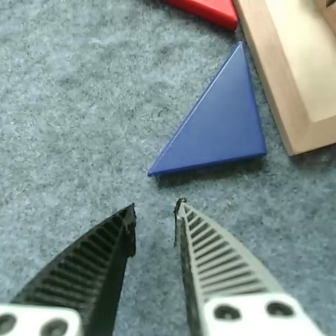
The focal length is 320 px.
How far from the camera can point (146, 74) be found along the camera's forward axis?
0.462ft

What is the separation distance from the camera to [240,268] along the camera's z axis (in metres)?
0.088

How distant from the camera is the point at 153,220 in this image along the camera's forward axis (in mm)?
136

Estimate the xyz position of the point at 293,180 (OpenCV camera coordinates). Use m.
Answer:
(0.051, 0.005, 0.132)

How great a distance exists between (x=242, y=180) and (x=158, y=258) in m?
0.048

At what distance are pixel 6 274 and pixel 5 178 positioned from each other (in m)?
0.044

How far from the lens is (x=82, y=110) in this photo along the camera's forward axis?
0.142 m

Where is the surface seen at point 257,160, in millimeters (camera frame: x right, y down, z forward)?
(37, -3, 134)

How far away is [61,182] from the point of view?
14.1 cm

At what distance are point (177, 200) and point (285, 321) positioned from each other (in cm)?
7.1

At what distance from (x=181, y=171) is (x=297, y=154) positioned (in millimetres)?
46

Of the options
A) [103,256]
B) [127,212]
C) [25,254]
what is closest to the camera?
[103,256]

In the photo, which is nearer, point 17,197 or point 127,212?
point 127,212

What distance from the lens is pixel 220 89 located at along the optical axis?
12.8 centimetres

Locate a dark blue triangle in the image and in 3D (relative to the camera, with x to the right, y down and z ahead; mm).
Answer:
[219, 126], at (20, -17, 127)

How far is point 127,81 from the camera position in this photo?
14.1 cm

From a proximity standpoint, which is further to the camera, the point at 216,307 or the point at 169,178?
the point at 169,178

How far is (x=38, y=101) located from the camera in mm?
145
